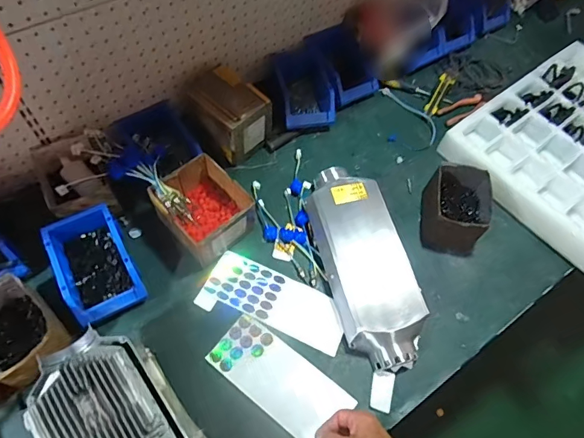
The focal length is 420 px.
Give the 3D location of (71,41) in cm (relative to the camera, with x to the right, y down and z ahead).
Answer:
(-35.4, -28.5, 66.8)

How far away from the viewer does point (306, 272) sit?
795 mm

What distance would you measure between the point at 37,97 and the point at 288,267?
1.731 ft

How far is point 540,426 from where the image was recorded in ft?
4.657

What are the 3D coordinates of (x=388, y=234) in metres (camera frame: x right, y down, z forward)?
(0.177, 0.029, 0.763)

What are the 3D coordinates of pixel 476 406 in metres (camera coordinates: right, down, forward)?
(0.662, 0.673, 1.490)

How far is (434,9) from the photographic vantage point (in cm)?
87.1

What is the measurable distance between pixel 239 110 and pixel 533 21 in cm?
95.6

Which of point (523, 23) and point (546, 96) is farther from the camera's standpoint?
point (523, 23)

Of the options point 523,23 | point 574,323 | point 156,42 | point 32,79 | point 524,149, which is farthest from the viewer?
point 574,323

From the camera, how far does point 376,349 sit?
0.722 meters

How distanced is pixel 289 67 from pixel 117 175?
47.9cm

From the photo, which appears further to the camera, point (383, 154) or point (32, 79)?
point (383, 154)

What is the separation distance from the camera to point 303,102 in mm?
986

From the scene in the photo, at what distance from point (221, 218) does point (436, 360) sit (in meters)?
0.473

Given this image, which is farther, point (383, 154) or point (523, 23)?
point (523, 23)

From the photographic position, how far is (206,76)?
2.809ft

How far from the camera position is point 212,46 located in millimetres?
846

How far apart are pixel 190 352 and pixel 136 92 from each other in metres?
0.504

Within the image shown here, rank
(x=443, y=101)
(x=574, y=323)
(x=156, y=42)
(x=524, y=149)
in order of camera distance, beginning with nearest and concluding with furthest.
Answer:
(x=156, y=42)
(x=524, y=149)
(x=443, y=101)
(x=574, y=323)

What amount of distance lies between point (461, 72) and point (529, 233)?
454 mm

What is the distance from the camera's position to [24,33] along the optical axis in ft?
2.022

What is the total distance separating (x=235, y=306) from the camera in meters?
0.753
